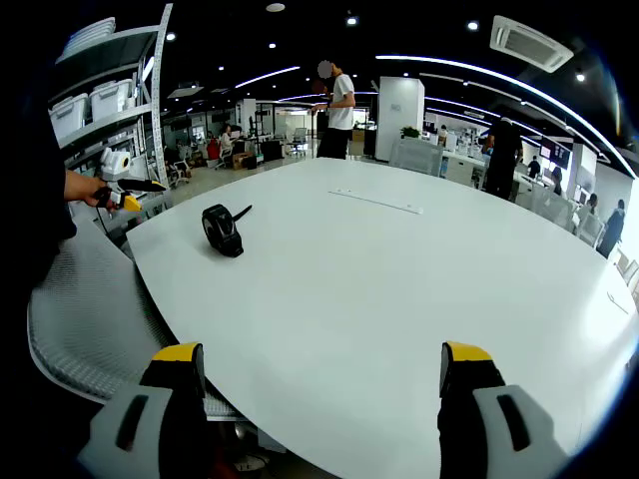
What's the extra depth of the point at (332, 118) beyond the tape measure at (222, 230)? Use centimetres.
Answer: about 165.1 centimeters
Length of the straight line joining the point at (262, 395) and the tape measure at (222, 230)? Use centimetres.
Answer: about 28.3 centimeters
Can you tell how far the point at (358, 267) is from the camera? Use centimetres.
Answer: about 34.6 centimeters
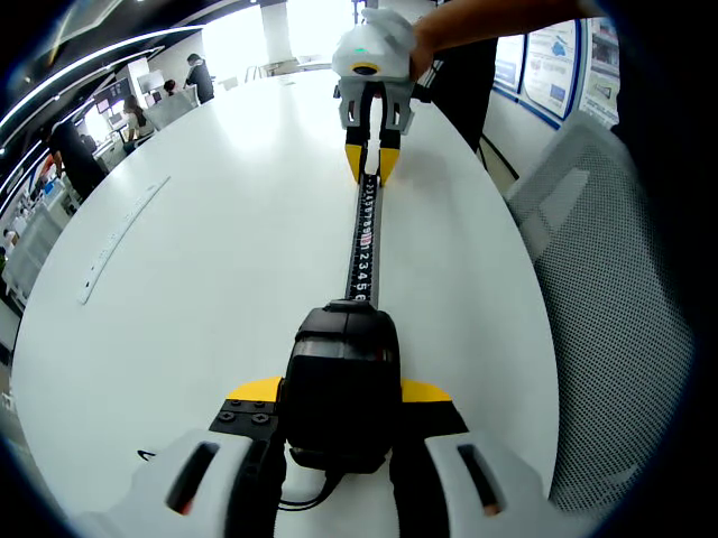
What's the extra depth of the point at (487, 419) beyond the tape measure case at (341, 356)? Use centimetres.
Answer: about 4.6 centimeters
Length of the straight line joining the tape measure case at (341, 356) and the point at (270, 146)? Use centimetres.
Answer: about 40.6 centimeters
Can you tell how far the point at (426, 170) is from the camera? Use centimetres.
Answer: about 29.7 centimeters
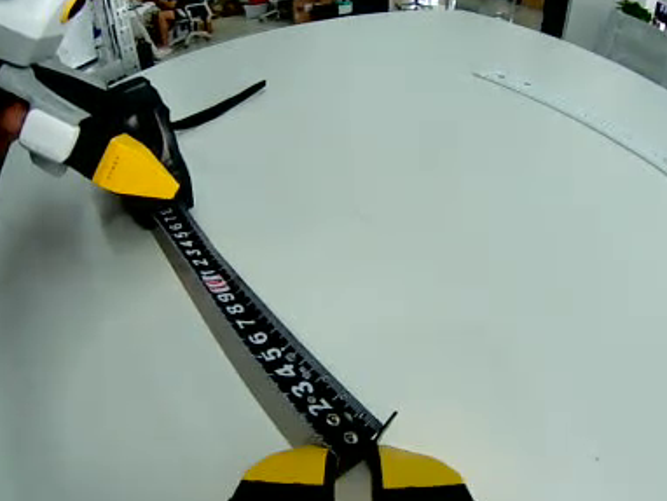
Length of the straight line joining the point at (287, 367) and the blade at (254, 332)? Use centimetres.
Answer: about 2.3 centimeters
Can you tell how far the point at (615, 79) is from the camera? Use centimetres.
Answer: about 49.3 centimeters
